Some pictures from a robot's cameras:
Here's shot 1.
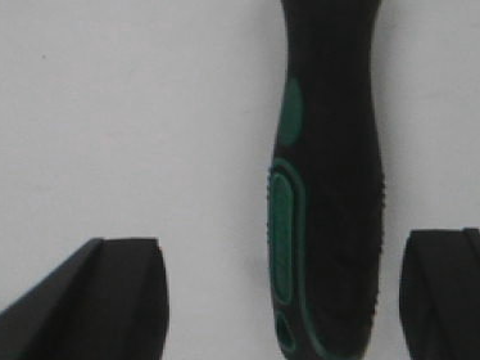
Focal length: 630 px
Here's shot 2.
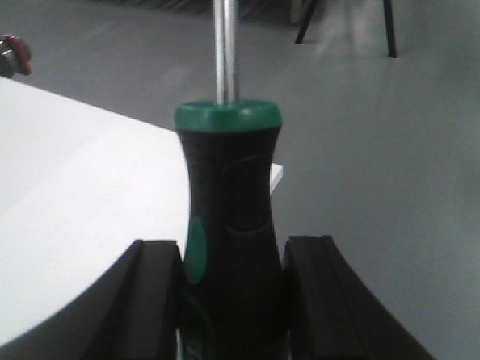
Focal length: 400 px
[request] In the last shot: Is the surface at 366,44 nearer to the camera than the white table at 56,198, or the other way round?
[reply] The white table at 56,198.
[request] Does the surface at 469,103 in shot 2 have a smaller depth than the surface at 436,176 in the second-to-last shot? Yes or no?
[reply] No.
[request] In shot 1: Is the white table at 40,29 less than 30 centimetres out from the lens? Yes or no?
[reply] Yes.
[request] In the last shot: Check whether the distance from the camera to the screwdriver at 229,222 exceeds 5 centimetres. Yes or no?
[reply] Yes.
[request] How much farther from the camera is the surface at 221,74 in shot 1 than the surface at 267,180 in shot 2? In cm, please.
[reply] 8.1 centimetres.
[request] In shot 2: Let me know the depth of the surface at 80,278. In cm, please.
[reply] About 46.8 centimetres.
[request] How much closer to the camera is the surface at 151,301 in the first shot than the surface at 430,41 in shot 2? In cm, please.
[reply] 218.3 centimetres.
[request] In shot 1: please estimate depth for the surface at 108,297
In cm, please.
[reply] About 9.6 centimetres.
